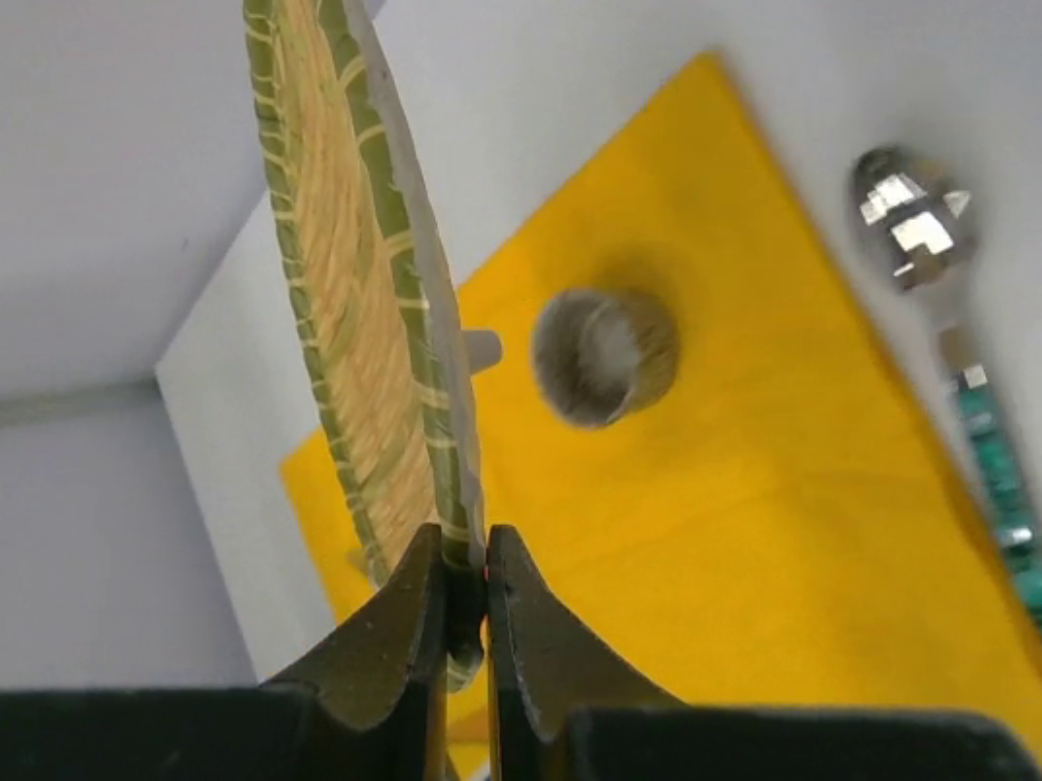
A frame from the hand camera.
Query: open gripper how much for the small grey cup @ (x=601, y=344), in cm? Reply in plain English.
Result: A gripper closing on the small grey cup @ (x=601, y=344) needs an opening of about 7.6 cm.
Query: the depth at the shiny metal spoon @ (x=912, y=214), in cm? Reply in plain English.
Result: The distance between the lens and the shiny metal spoon @ (x=912, y=214) is 29.4 cm.
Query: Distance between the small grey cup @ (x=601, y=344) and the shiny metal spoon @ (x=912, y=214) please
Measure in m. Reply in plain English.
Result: The segment joining the small grey cup @ (x=601, y=344) and the shiny metal spoon @ (x=912, y=214) has a length of 0.165 m.
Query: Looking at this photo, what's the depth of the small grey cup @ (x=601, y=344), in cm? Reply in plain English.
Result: The small grey cup @ (x=601, y=344) is at a depth of 41.7 cm.
